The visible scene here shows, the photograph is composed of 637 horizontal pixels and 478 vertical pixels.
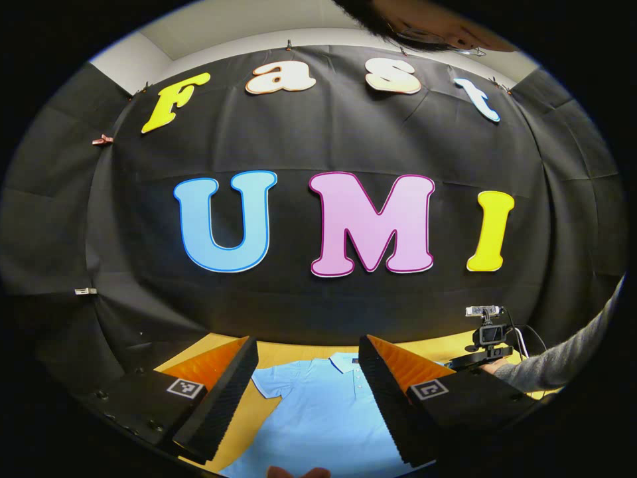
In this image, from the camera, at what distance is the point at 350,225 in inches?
22.03

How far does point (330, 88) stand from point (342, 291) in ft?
2.335

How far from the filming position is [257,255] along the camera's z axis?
22.79 inches

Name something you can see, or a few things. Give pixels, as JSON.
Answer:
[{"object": "shirt", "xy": [318, 411]}, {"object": "grey sleeve", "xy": [563, 362]}]

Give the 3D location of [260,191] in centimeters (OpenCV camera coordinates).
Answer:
(-15.6, -14.6, 54.6)

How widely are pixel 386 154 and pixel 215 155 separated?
1.592 feet

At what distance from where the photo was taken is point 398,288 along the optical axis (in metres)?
0.593

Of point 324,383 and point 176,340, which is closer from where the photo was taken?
point 324,383

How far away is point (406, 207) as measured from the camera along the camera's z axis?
0.540m

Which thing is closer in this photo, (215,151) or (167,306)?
(215,151)

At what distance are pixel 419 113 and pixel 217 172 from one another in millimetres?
631

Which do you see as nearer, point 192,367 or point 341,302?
point 192,367

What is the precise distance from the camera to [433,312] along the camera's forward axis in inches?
23.70

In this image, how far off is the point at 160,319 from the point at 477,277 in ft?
3.897

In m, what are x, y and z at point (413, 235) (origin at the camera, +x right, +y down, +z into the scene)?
(0.263, -0.012, 0.550)

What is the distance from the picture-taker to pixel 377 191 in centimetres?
54.9

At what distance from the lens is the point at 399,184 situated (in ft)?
1.752

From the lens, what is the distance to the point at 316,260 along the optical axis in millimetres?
581
